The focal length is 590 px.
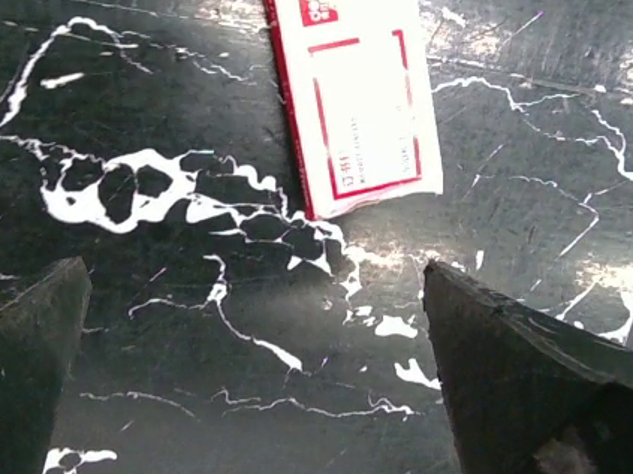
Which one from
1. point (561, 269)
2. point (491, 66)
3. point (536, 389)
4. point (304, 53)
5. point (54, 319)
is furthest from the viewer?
point (561, 269)

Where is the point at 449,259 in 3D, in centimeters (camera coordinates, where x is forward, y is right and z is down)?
(19.7, 4.3, 0.7)

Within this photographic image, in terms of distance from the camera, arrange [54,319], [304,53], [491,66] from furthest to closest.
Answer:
[491,66] > [304,53] > [54,319]

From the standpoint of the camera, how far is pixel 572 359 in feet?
0.292

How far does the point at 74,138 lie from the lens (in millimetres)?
159

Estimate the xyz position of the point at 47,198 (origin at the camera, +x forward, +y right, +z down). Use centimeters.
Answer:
(16.2, -7.8, -1.1)

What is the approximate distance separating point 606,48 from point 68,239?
0.576 ft

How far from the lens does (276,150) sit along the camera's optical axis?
0.173 meters

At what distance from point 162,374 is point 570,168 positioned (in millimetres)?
148

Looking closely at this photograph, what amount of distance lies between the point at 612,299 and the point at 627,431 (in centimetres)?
15.7

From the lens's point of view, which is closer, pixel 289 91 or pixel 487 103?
pixel 289 91

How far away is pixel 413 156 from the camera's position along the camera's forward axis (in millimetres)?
167

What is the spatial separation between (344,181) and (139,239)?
0.063 meters

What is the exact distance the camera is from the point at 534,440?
0.096m

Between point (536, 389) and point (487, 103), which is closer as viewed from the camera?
point (536, 389)

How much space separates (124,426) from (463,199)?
13.2cm

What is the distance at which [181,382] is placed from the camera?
7.43 inches

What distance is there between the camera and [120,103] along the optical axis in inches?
6.25

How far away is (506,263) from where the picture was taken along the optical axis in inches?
7.95

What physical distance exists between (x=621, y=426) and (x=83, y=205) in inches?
5.58

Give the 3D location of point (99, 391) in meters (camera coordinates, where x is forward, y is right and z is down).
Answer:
(0.183, -0.069, 0.049)

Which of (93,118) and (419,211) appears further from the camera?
(419,211)

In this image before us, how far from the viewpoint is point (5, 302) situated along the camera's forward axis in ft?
0.348
